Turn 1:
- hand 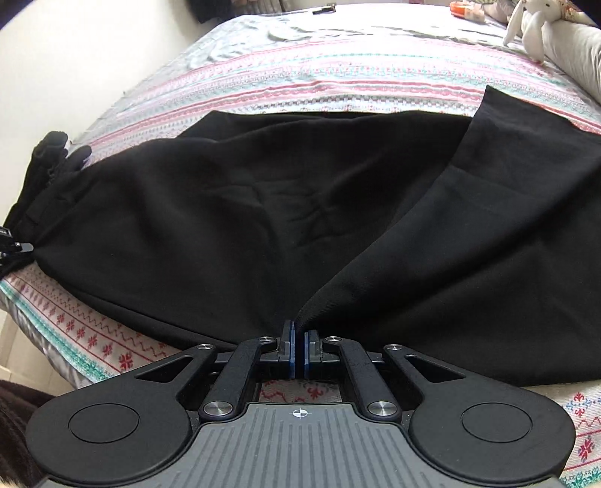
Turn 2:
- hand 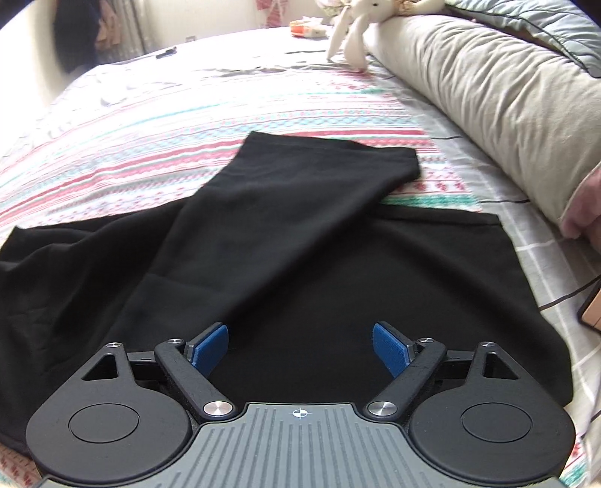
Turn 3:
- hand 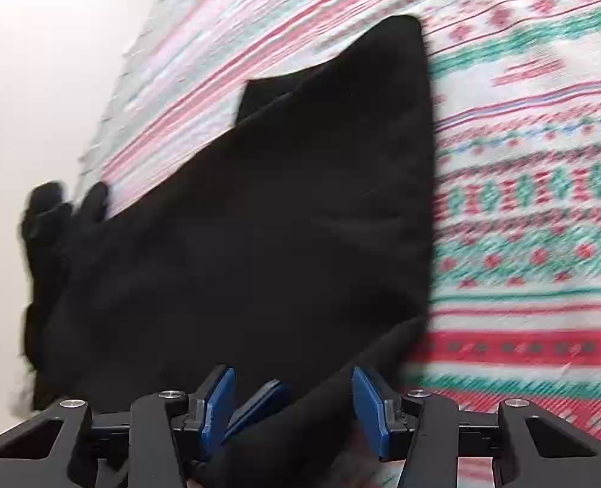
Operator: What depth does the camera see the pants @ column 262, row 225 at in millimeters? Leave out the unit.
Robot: 296
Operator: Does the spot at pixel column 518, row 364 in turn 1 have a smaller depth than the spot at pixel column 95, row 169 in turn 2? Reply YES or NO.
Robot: YES.
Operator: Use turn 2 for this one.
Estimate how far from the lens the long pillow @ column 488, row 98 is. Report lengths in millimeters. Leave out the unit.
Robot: 239
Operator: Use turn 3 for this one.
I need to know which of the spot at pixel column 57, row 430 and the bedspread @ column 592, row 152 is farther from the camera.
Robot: bedspread @ column 592, row 152
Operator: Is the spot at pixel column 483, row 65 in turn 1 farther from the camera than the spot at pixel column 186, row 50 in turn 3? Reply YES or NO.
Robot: NO.
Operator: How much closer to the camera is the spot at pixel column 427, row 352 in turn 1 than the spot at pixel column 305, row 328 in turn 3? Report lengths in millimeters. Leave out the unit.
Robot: 107
